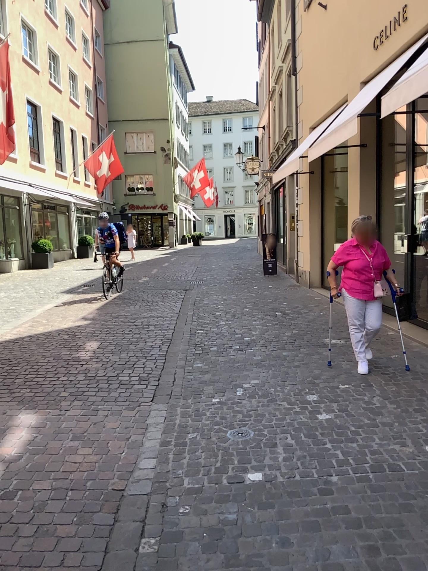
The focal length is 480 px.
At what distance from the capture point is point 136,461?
310 centimetres

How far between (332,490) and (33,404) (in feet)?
8.46

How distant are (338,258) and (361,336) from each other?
0.80 m

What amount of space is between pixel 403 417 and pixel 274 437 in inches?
39.6

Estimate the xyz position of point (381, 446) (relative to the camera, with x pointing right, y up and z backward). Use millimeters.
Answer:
(1089, -1062, -3113)

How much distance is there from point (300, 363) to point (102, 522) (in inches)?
115

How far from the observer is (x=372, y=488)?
2.65 meters

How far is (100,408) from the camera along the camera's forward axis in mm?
3949

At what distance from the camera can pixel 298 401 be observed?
156 inches

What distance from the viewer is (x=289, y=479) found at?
9.18 feet

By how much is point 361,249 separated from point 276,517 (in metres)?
2.85

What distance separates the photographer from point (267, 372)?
4746 mm

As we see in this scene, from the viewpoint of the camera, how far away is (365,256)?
4.60 m

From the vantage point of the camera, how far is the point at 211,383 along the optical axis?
452cm

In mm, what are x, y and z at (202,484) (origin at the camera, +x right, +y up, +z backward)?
(-71, -1182, -2807)

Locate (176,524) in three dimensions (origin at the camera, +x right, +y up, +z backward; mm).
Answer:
(-200, -1239, -2451)

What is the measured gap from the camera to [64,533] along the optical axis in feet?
7.81

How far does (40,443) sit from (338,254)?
312 centimetres
